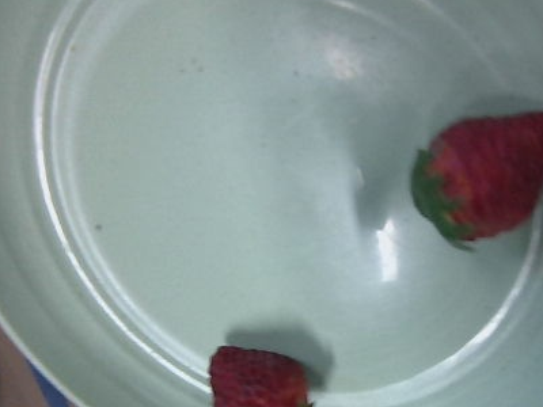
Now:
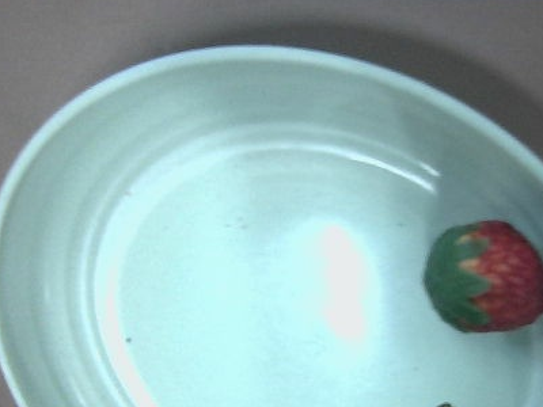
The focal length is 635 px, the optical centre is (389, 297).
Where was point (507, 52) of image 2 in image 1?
out of view
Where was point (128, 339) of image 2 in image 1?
[98, 226]
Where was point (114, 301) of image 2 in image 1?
[76, 182]
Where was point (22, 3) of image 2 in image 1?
out of view
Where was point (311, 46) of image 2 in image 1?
out of view
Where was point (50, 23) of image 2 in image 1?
out of view
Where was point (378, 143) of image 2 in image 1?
out of view
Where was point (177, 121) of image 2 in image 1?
out of view
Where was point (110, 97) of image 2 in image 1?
out of view
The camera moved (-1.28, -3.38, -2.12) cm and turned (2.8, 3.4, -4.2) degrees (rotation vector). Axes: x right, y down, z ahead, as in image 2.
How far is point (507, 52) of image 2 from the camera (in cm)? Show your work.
Match in image 1: out of view, so can't triangulate
Depth ≈ 15.9 cm
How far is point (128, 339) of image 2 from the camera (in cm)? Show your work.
Match in image 1: (98, 226)
Lens distortion: small
Corrected for the turn = (98, 226) rotated by (-2.8, -3.4, 4.2) degrees = (58, 233)
Parallax in y = 233 - 339 = -106 px
Pixels from centre = 233 - 297 = -64 px
Depth = (focal length * move down - pixels from centre * move ahead) / parallax = (635 * (-3.38) - (-64) * (-2.12)) / (-106) = (-2146.3 - 135.68) / (-106) = -2281.98 / (-106) = 21.5 cm
